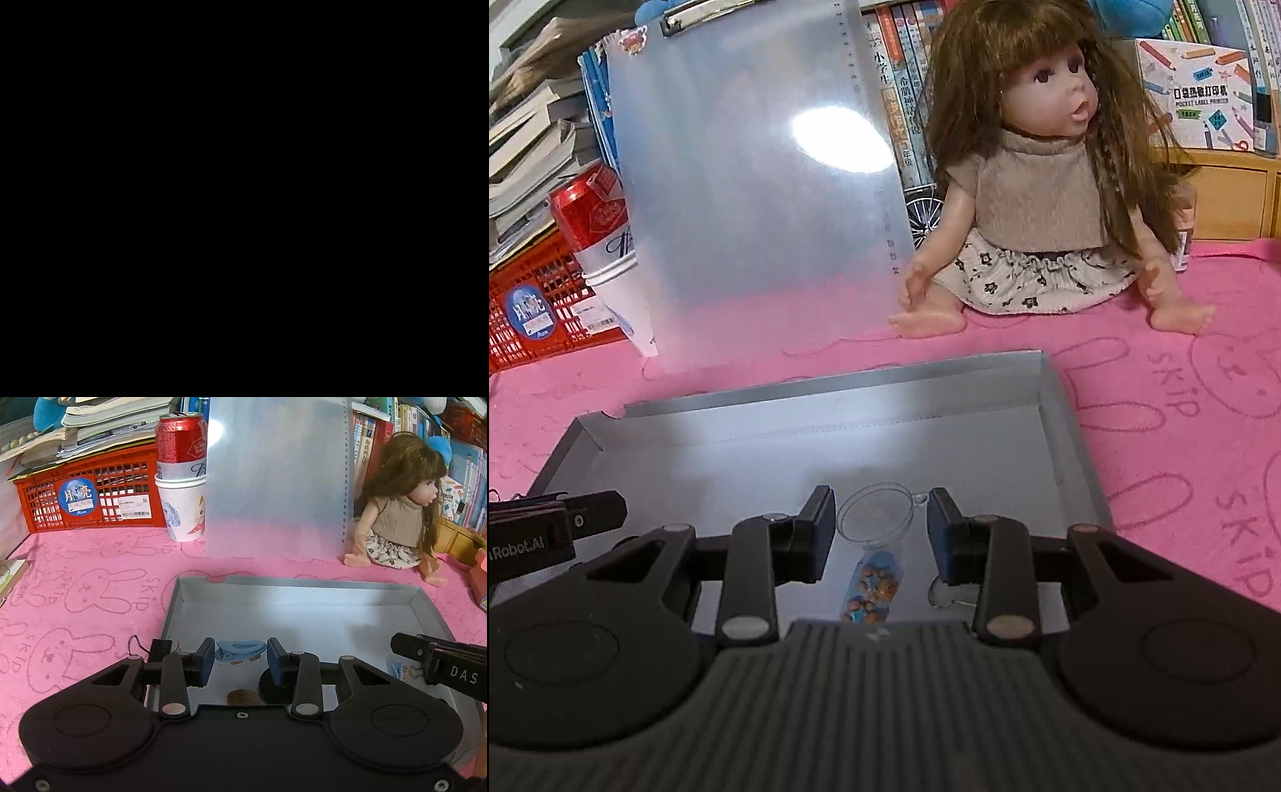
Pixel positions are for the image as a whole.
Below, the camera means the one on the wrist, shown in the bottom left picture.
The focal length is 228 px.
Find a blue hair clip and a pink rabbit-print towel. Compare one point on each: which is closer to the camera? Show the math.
Blue hair clip: at (241, 649), depth: about 15.5 cm
Pink rabbit-print towel: at (90, 593), depth: about 22.9 cm
Depths: 15.5 < 22.9
Closer to the camera: blue hair clip
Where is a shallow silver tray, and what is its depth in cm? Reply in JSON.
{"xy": [291, 583], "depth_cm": 22.4}
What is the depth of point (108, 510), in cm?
33.9
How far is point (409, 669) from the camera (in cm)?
17.8
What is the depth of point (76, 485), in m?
0.30
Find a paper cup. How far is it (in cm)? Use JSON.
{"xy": [182, 508], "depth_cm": 28.4}
